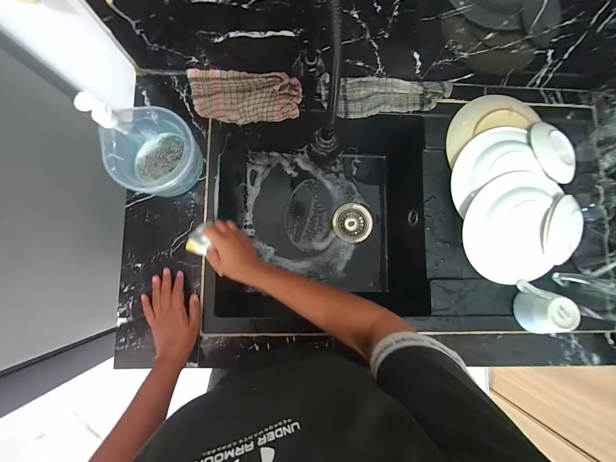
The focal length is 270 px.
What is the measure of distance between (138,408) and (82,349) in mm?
349

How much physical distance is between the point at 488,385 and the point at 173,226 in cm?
145.2

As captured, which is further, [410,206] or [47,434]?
[47,434]

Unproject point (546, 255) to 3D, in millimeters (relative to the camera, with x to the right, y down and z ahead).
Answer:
(475, 50, 539)

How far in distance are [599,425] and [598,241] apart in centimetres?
59.5

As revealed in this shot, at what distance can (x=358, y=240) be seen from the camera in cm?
74.3

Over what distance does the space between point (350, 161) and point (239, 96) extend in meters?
0.334

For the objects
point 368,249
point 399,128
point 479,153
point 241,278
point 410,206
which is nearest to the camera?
point 241,278

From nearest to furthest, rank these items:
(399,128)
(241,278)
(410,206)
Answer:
(241,278) → (410,206) → (399,128)

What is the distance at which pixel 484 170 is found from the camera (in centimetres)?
55.0

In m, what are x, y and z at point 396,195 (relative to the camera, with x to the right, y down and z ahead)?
(0.234, -0.095, 0.720)

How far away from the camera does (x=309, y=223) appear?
74.5 cm

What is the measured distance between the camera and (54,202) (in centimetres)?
59.0

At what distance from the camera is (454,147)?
1.912 feet

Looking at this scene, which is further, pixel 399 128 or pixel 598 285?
pixel 399 128

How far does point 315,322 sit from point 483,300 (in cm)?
37.1

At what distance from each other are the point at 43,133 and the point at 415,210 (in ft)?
2.619

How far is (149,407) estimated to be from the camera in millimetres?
417

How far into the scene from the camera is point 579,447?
2.790 feet

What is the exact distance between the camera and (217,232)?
0.489 metres

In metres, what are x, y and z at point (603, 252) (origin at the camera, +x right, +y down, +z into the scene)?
(0.630, 0.046, 0.576)

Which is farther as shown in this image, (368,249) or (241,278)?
(368,249)

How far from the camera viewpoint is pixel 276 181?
0.741 m
